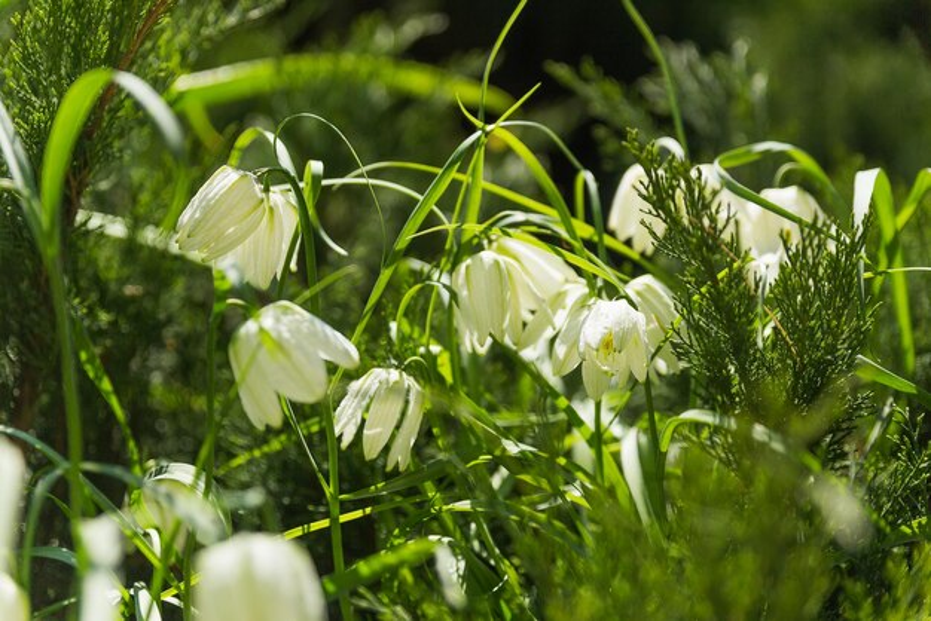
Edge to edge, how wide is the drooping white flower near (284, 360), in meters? 0.038 meters
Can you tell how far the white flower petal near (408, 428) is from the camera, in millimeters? 737 millimeters
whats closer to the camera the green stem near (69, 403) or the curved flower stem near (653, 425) the green stem
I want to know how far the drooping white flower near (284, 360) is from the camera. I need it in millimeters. 647 millimeters
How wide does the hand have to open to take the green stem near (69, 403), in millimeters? 4 millimeters
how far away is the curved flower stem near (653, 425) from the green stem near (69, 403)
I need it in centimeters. 24.4 centimeters
